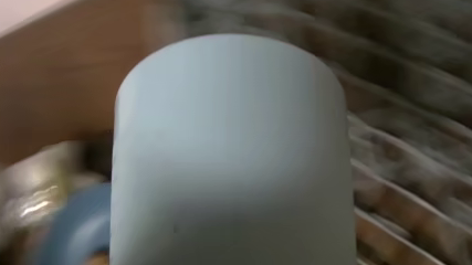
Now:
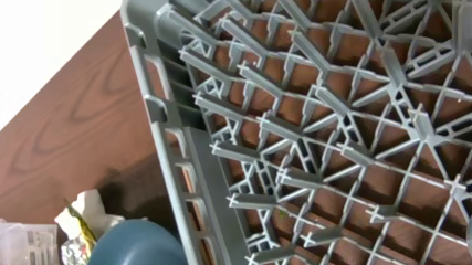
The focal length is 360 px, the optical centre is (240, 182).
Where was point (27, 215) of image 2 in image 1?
out of view
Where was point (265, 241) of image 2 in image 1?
hidden
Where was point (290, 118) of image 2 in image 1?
hidden
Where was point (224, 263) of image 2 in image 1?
hidden
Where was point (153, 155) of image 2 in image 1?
hidden
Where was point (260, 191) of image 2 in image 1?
hidden
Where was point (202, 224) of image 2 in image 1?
hidden
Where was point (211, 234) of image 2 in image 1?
hidden
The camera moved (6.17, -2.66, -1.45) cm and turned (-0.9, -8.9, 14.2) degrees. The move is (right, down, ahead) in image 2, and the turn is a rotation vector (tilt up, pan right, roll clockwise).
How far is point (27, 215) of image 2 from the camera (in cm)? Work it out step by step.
In image 1: out of view, so can't triangulate
Depth by eye ~ 64.7 cm
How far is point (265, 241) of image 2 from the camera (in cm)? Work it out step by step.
In image 1: hidden, so can't triangulate
Depth by eye ~ 37.7 cm
